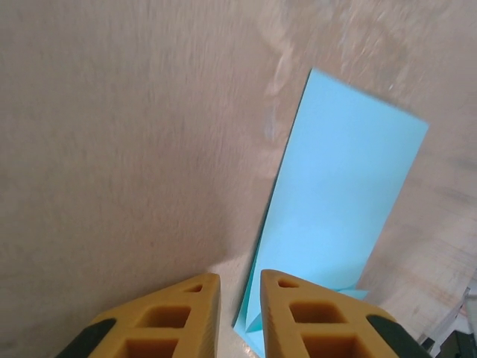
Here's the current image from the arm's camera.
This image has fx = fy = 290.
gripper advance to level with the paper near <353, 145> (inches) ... 1.8
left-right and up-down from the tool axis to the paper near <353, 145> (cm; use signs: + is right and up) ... 4.8, 3.0
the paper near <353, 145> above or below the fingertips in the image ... above
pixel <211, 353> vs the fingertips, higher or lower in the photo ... lower
